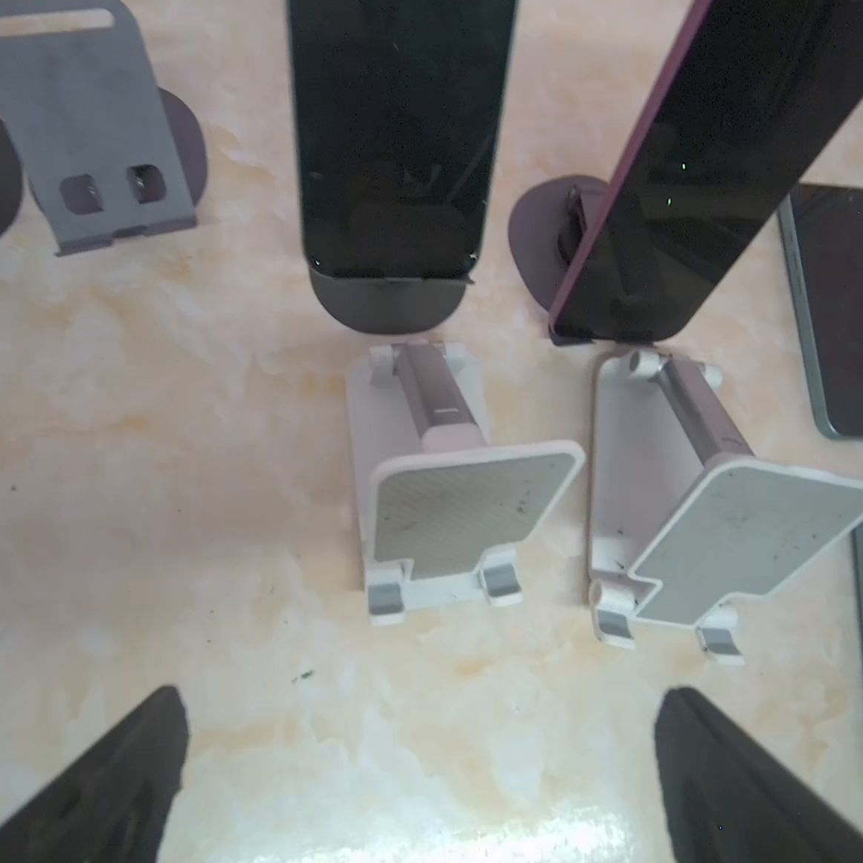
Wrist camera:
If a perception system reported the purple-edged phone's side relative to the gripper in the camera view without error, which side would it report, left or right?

Right.

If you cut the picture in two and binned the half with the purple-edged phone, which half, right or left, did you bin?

Right.

